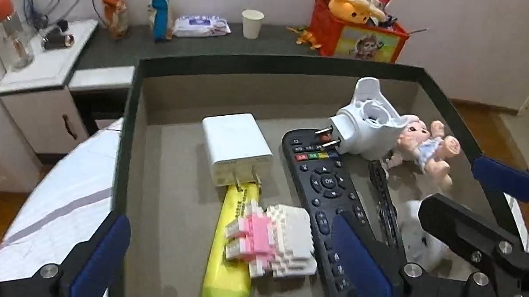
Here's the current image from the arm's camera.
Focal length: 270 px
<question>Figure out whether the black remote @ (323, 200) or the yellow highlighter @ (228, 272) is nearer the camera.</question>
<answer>The yellow highlighter</answer>
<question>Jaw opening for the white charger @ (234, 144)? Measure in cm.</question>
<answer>Approx. 4.0 centimetres</answer>
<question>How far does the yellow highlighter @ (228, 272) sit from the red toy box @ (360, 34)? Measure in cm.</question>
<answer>Approx. 90.1 centimetres</answer>
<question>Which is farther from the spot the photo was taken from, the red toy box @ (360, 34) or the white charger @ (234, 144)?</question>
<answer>The red toy box</answer>
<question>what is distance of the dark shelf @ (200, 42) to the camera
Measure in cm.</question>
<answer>Approx. 87.1 centimetres</answer>
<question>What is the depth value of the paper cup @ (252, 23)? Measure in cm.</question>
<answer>Approx. 86.8 centimetres</answer>
